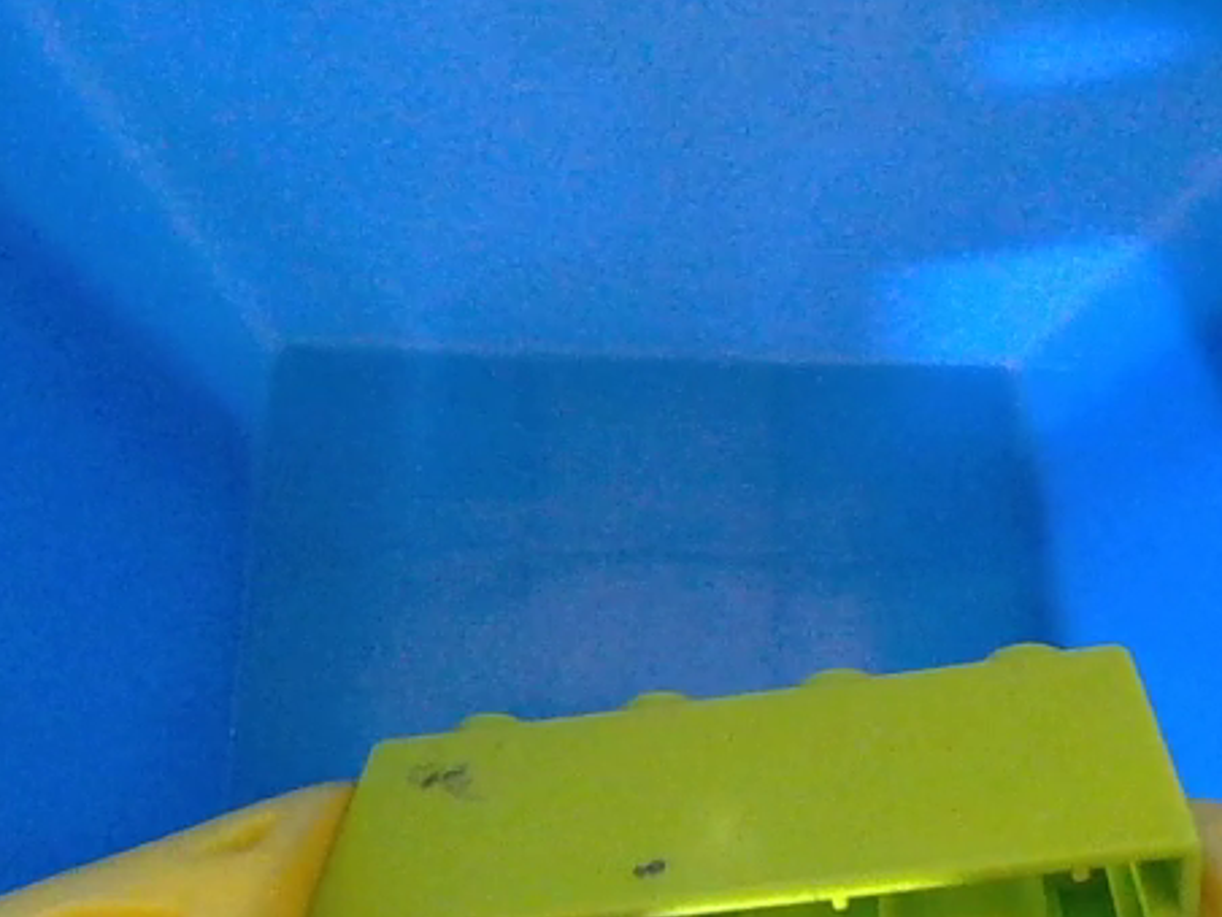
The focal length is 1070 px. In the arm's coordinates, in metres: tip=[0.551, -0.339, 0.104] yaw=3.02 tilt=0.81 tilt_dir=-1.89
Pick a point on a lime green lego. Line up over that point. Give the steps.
Lime green lego: at (769, 845)
Spot straight below the gripper: (761, 856)
Offset right in the picture ≈ -0.004 m
Offset up in the picture ≈ 0.001 m
Picture right, in the arm's axes = (cos(yaw), sin(yaw)) = (cos(3.02), sin(3.02)) = (-0.993, 0.121)
Picture up, in the arm's axes = (-sin(yaw), cos(yaw)) = (-0.121, -0.993)
Move = offset right * picture right + offset up * picture up = -0.004 * (-0.993, 0.121) + 0.001 * (-0.121, -0.993) = (0.004, -0.001) m
Target = tip + move = (0.551, -0.339) + (0.004, -0.001) = (0.555, -0.340) m
Length of the move = sqrt(0.004^2 + (-0.001)^2) = 0.004 m
Lined up to begin with (within 0.02 m)? 0.004 < 0.02, so yes
